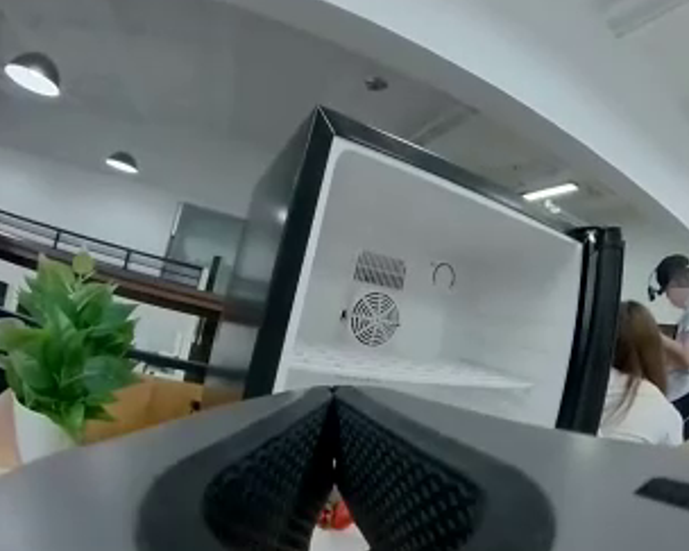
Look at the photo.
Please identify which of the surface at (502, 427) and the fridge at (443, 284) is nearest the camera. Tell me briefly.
Going with the surface at (502, 427).
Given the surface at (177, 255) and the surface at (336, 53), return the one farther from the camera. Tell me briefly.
It would be the surface at (177, 255).
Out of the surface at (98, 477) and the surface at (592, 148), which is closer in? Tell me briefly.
The surface at (98, 477), it seems.
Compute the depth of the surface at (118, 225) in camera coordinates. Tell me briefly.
The surface at (118, 225) sits about 4.83 metres away.
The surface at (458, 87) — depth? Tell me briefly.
Its depth is about 1.43 metres.
